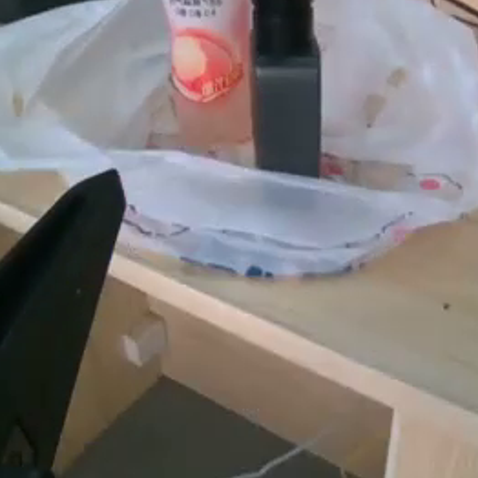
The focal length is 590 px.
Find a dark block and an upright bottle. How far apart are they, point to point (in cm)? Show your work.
Dark block: at (287, 66), depth ≈ 29.7 cm
Upright bottle: at (197, 10), depth ≈ 36.3 cm
Gap across the image ≈ 7.7 cm
Depth gap = 36.3 − 29.7 = 6.6 cm
Distance = √(gap across the image² + depth gap²) = √(7.7² + 6.6²) = 10.1 cm
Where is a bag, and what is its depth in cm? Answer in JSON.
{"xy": [280, 183], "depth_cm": 31.0}
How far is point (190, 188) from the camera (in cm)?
32.0
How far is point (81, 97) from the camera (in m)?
0.399
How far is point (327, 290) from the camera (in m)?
0.308
